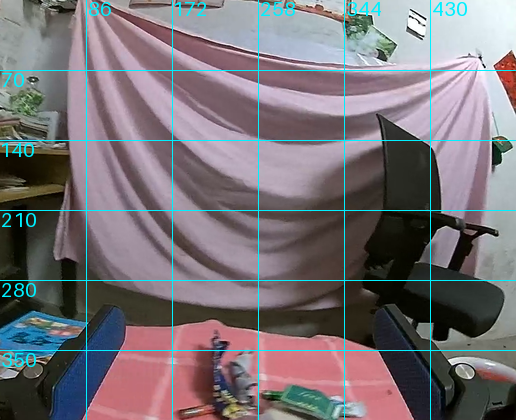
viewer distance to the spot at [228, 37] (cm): 101.2
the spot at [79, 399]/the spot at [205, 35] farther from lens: spot at [205, 35]
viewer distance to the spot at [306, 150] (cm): 105.6
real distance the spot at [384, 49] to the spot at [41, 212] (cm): 163.0
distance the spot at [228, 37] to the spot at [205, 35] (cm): 9.3
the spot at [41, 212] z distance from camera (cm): 101.4
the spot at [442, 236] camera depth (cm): 110.6
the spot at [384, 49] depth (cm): 106.6
